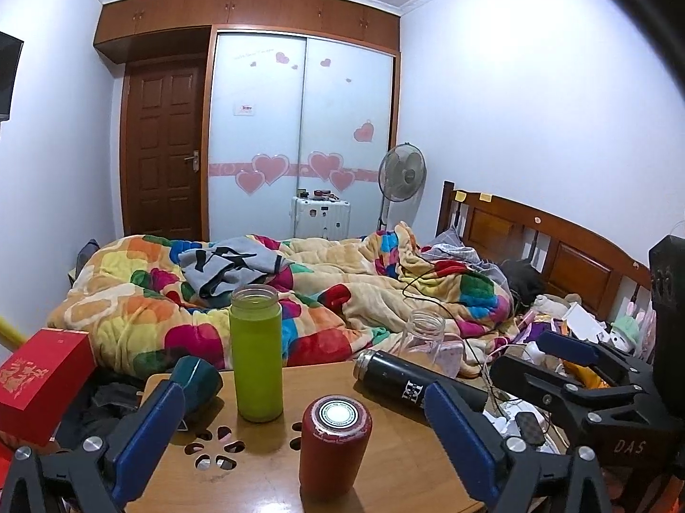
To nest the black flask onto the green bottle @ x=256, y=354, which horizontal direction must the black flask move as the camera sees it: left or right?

left

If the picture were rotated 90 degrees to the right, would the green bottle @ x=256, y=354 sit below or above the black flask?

above

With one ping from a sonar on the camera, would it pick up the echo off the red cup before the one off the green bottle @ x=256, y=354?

yes

